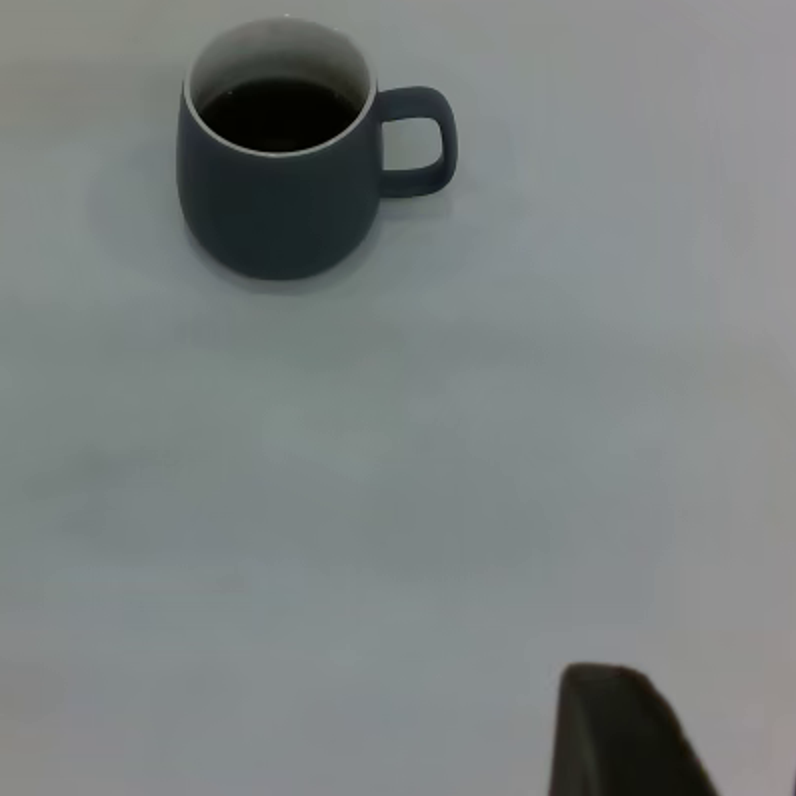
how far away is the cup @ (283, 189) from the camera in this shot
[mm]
About 516 mm.
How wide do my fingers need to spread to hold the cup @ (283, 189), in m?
My estimate is 0.106 m.
